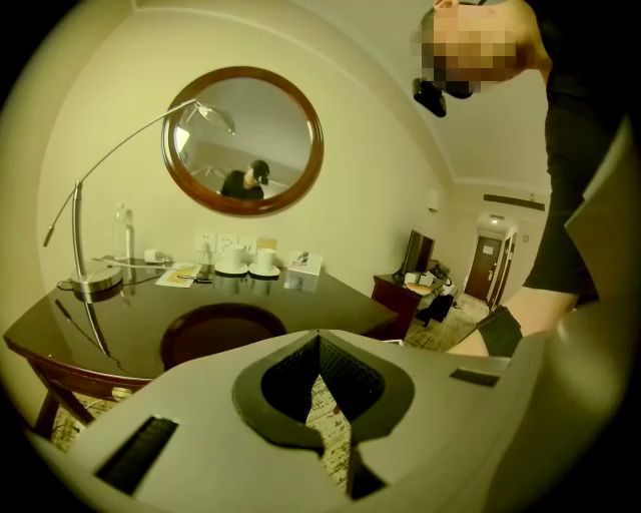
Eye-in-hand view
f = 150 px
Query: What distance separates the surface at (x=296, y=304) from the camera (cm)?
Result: 48 cm
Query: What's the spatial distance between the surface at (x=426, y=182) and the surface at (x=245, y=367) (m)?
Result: 2.36 m
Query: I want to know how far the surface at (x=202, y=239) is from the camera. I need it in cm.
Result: 58 cm
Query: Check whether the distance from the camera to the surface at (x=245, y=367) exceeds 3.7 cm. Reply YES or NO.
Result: YES
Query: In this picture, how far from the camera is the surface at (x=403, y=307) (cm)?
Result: 109 cm
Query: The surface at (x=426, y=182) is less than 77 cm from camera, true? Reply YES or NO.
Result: NO
